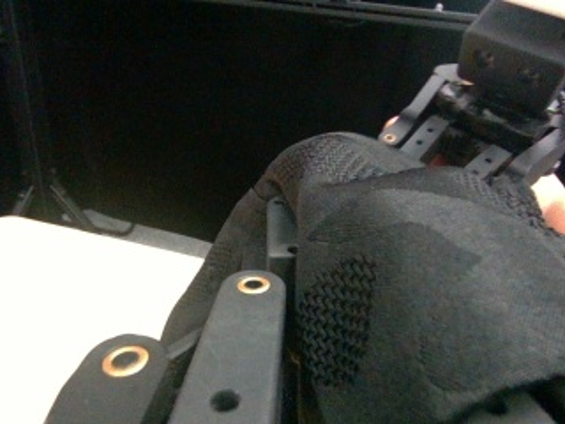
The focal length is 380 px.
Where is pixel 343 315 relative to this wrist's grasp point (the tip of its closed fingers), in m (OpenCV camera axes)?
(0.005, 0.012, -0.045)

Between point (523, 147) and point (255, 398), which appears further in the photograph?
point (523, 147)

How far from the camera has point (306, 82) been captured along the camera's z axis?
926 millimetres

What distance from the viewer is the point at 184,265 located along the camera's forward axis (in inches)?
19.89

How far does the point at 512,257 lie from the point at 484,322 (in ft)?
0.043

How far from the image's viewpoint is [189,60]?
978 mm

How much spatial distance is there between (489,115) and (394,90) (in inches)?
29.99

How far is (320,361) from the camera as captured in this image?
70mm

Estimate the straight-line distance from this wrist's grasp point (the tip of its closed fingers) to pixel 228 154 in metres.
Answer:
0.960

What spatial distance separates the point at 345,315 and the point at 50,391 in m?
0.348

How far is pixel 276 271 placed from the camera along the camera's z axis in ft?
0.280

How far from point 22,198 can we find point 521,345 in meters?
1.476

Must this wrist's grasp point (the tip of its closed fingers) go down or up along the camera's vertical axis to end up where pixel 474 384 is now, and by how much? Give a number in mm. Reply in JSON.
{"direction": "down", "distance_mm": 16}

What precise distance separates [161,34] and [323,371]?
1.074m

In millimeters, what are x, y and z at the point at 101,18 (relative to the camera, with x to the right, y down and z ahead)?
(-482, -515, 990)

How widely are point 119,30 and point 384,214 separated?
1136mm

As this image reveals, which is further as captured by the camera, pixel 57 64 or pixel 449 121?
pixel 57 64

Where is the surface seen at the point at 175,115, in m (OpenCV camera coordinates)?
(-0.295, -0.266, 1.042)

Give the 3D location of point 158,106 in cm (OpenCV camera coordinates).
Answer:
(-34.6, -29.2, 104.6)

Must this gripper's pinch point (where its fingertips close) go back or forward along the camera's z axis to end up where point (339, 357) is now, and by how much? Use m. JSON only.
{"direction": "back", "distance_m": 0.046}

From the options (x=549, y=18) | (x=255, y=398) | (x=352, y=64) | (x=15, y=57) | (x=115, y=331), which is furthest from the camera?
(x=15, y=57)

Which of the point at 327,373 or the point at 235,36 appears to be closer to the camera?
the point at 327,373

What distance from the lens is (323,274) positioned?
0.073 metres

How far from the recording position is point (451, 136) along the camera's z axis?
18.7cm

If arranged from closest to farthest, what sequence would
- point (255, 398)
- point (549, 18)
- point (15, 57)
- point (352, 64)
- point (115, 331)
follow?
point (255, 398) < point (549, 18) < point (115, 331) < point (352, 64) < point (15, 57)

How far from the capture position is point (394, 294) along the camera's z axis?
0.206 feet

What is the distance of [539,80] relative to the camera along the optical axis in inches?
6.48
